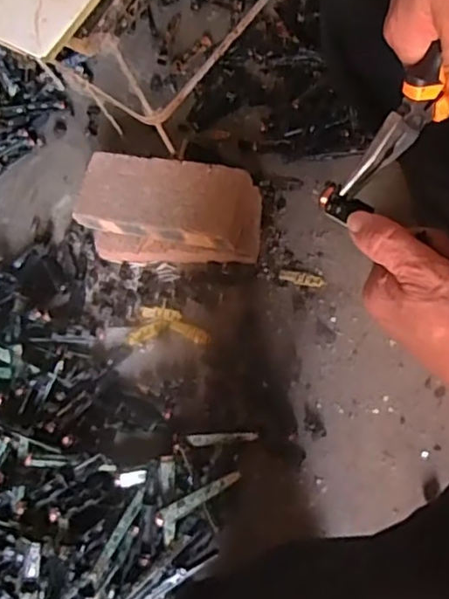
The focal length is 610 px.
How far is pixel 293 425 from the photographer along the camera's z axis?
2.490ft

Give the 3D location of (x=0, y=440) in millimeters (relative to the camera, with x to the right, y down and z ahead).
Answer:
(-256, 157, 766)

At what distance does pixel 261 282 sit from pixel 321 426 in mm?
192

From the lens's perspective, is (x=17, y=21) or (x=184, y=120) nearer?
(x=17, y=21)

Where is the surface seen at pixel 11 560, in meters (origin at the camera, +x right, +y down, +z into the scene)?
(-0.225, 0.273, 0.733)

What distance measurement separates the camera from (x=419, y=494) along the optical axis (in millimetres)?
714

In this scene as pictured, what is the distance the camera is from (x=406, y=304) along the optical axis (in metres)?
0.308

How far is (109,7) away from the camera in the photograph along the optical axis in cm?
45.6

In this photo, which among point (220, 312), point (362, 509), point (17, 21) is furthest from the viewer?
point (220, 312)

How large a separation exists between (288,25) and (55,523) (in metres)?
0.717

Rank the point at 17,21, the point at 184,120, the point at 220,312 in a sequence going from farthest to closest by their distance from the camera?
the point at 184,120 > the point at 220,312 > the point at 17,21

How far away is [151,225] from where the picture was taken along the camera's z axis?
2.525 feet

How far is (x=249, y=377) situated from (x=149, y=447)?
142 mm

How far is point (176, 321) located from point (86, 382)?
0.426 ft

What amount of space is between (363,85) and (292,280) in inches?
14.26

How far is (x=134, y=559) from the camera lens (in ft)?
2.383

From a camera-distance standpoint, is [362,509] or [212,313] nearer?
[362,509]

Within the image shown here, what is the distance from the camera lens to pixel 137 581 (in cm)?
72.2

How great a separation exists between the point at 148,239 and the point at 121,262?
68 mm

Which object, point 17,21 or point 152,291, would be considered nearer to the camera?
point 17,21

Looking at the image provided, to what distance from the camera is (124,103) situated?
728 mm

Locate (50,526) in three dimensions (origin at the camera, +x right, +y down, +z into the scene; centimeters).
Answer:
(-18.5, 23.8, 72.8)

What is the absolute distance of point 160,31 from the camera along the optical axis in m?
0.927
